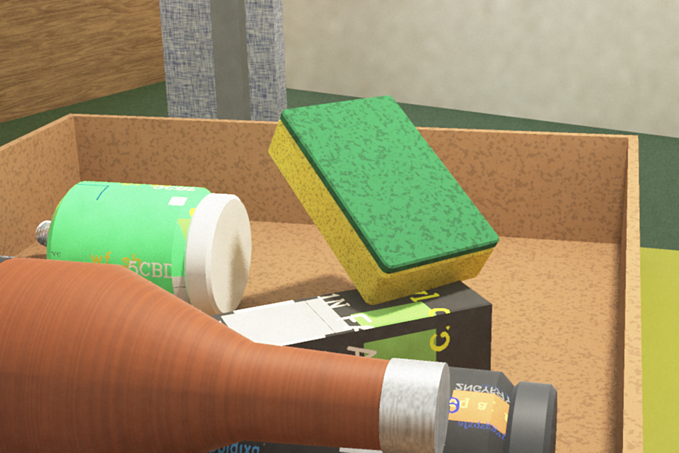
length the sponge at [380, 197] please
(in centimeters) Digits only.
11.5
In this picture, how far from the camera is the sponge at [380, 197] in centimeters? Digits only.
52.4
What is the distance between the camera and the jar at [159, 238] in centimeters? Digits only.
55.7
